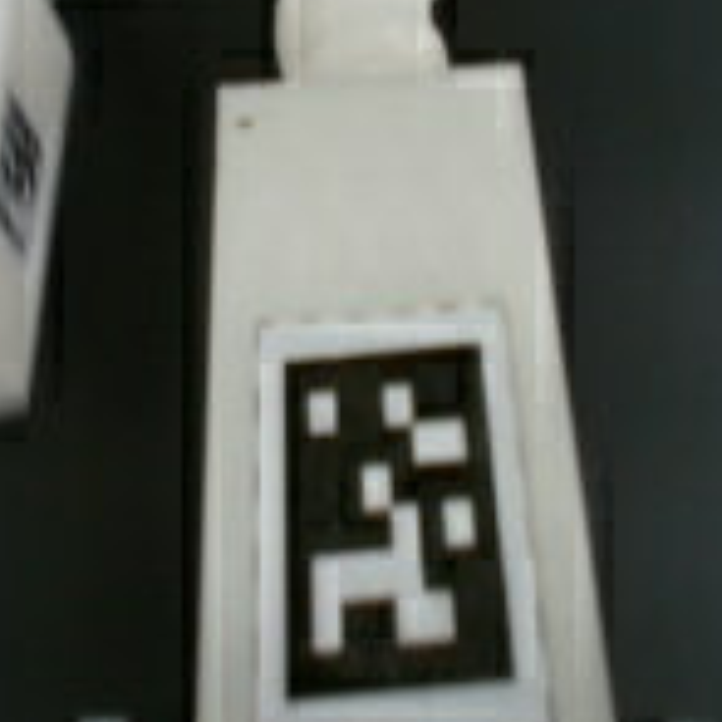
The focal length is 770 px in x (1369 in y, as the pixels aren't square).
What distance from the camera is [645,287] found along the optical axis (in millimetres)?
208

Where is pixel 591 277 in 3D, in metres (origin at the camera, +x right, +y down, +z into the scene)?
(0.062, -0.013, 0.210)

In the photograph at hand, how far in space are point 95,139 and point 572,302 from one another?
0.138m

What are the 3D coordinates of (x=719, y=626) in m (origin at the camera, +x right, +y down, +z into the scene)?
(0.089, 0.037, 0.194)

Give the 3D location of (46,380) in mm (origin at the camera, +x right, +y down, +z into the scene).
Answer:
(-88, 3, 215)

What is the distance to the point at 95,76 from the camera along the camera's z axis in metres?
0.229

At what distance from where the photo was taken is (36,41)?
0.689 feet

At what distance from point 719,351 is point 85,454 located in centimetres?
16.9

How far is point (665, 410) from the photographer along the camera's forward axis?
8.00 inches

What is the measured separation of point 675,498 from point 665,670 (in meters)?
0.025

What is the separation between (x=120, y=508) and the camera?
0.208 meters

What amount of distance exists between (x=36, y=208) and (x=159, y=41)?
45 mm

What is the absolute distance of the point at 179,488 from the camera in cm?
20.8

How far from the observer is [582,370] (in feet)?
0.676

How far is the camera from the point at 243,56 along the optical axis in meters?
0.227

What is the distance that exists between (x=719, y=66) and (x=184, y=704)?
17.4 cm

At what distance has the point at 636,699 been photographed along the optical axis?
0.633 feet

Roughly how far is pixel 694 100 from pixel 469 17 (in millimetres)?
63
